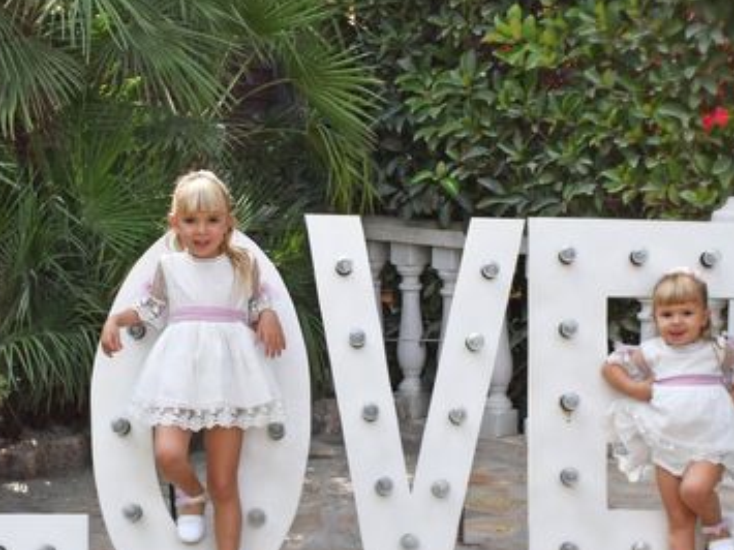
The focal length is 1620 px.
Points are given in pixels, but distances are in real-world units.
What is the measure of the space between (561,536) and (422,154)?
2884 millimetres

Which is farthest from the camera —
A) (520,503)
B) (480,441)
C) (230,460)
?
(480,441)

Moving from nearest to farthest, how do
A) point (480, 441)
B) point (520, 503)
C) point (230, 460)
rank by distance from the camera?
point (230, 460) < point (520, 503) < point (480, 441)

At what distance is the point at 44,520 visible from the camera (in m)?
4.86

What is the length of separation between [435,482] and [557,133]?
2289 mm

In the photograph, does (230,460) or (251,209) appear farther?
(251,209)

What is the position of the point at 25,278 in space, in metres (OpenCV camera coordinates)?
(-1.31, 0.01, 6.20)

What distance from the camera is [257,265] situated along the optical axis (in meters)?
4.98

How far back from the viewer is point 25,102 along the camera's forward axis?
592 centimetres

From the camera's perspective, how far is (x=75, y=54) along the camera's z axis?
6.39m

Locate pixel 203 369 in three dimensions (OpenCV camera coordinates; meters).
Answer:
(-0.48, 0.28, 4.77)

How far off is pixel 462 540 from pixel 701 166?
180cm

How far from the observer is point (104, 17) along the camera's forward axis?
243 inches

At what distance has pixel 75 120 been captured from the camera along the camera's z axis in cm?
642

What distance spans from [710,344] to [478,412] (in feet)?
2.38

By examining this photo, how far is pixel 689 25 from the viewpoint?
6.11 metres

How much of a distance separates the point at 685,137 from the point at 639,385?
5.47ft

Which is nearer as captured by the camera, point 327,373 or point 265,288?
point 265,288

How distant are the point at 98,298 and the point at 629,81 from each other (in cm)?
224

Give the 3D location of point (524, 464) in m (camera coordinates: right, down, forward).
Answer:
(0.65, 0.78, 6.65)

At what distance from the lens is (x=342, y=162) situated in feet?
23.1

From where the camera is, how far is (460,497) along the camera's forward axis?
4.97 meters

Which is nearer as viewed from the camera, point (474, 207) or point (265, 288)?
point (265, 288)
